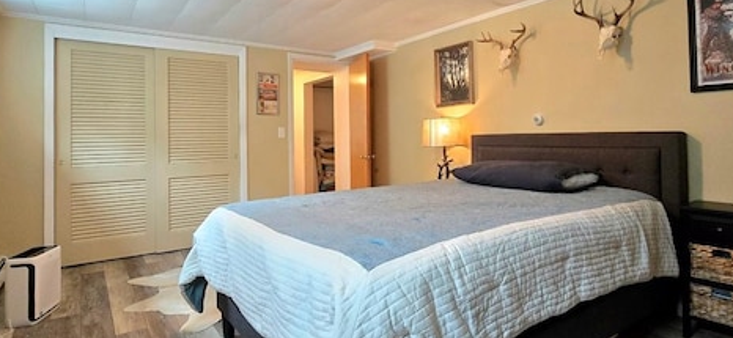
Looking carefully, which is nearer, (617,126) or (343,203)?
(343,203)

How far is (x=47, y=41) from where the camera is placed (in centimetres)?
367

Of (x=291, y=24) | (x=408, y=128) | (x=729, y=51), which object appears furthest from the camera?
(x=408, y=128)

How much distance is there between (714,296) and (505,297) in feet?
4.47

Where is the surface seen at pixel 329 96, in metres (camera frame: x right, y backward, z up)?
(-0.66, -8.01, 1.36)

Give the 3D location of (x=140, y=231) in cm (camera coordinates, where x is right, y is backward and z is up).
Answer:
(-203, -412, -56)

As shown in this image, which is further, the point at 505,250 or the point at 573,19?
the point at 573,19

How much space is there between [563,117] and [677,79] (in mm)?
739

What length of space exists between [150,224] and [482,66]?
3.32 meters

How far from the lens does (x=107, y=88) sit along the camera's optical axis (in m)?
3.93

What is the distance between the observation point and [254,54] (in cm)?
450

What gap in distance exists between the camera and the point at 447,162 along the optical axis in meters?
3.87

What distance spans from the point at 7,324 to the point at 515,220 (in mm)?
2793

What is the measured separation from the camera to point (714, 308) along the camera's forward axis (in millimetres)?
1923

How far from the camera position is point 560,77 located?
9.42 feet

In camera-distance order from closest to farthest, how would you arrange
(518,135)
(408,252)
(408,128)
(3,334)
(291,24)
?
1. (408,252)
2. (3,334)
3. (518,135)
4. (291,24)
5. (408,128)

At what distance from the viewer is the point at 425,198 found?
2.21 meters

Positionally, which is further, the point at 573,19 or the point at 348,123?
the point at 348,123

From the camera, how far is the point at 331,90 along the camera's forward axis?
801 cm

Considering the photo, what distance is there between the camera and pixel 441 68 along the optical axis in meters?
3.88

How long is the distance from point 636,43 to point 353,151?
2.98m

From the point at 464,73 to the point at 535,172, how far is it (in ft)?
4.99

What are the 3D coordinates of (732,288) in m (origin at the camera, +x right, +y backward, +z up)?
(1.70, -1.86, -0.56)
